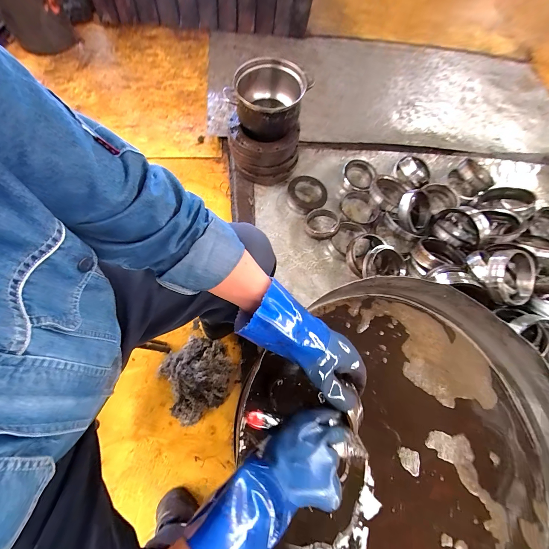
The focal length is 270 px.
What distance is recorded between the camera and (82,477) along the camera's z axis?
33.3 centimetres

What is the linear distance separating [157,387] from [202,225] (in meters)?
0.59

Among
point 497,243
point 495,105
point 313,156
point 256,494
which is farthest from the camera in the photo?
point 495,105

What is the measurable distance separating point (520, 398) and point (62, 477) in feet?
2.50

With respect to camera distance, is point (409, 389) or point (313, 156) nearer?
point (409, 389)

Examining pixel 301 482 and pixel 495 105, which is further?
pixel 495 105

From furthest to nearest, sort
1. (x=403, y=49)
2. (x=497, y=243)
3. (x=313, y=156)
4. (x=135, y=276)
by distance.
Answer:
1. (x=403, y=49)
2. (x=313, y=156)
3. (x=497, y=243)
4. (x=135, y=276)

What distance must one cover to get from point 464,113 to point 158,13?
58.07 inches

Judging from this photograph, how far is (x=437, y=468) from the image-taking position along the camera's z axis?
0.46 meters

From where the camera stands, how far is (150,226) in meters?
0.29

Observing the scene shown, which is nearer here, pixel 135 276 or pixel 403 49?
pixel 135 276

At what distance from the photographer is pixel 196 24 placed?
1375 millimetres

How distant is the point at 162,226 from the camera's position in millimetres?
296

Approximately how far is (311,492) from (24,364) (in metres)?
0.31

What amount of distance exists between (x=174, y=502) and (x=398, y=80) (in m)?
1.73

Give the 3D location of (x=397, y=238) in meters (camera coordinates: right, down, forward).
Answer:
(0.418, -0.120, 0.937)

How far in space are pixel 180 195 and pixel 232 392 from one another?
0.59m

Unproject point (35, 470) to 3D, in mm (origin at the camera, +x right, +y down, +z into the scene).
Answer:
(-171, 140, 181)

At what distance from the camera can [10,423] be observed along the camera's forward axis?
183 millimetres

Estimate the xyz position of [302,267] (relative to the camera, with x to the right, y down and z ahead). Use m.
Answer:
(0.090, -0.020, 0.879)

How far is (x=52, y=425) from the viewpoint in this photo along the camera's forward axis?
0.689 feet

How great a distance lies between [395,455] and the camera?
1.506ft

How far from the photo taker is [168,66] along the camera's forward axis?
125.9 cm
